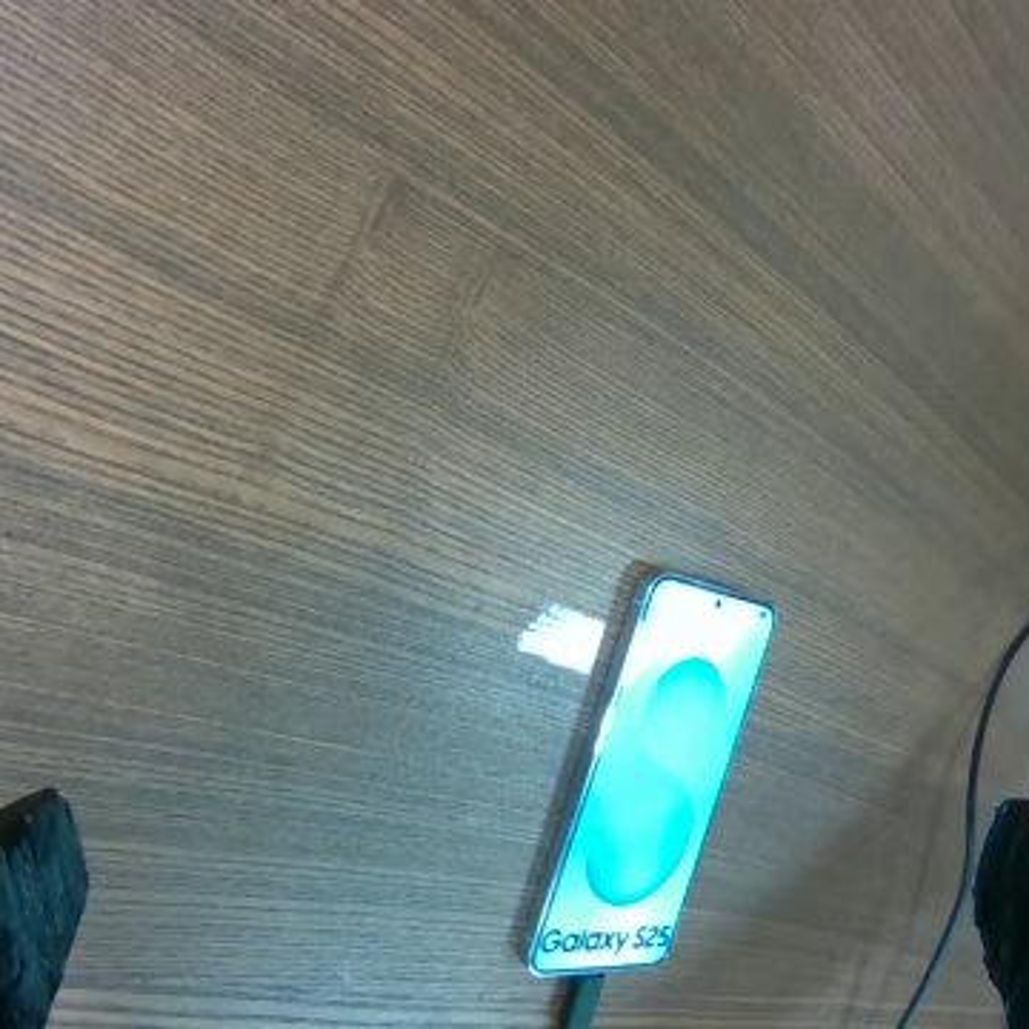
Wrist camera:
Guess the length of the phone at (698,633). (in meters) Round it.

Roughly 0.15 m at its longest.

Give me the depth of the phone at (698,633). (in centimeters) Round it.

Roughly 33 cm from the viewpoint.

